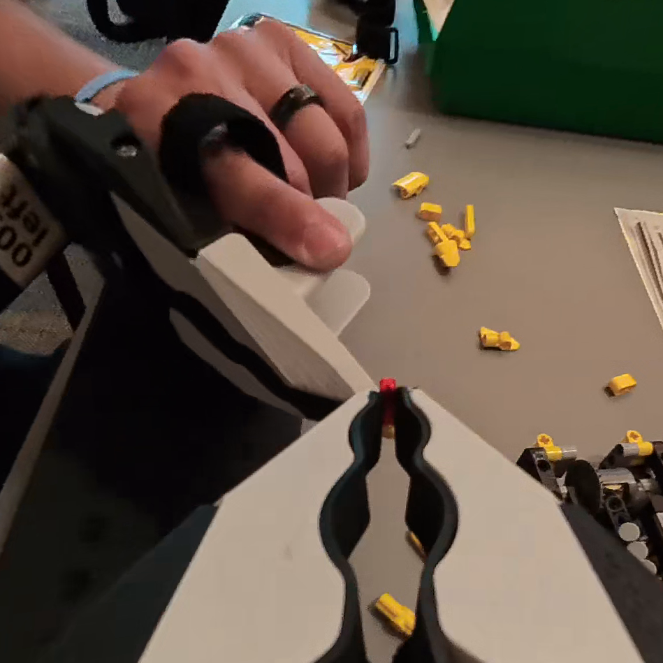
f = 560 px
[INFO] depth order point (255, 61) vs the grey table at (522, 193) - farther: the grey table at (522, 193)
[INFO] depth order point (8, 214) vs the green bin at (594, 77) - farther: the green bin at (594, 77)
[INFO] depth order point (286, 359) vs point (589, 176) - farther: point (589, 176)
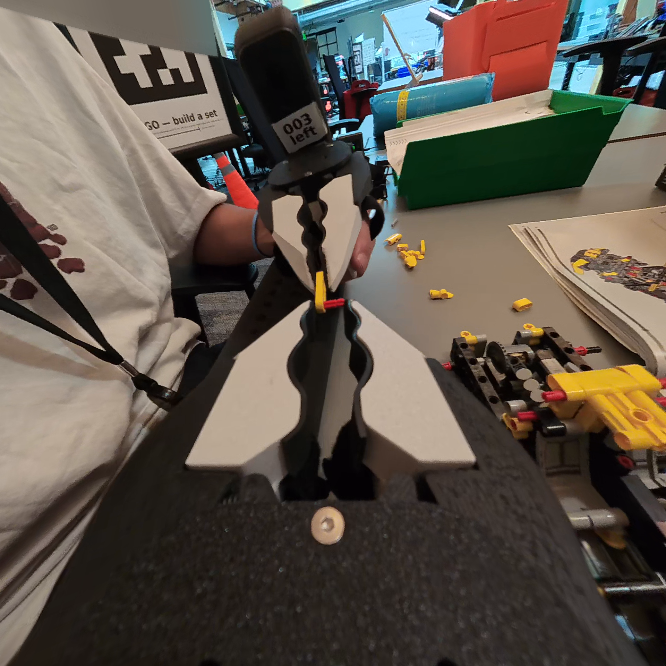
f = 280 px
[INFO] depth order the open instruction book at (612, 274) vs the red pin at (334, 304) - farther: the open instruction book
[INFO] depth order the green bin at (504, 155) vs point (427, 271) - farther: the green bin at (504, 155)
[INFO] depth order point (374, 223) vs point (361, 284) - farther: point (361, 284)
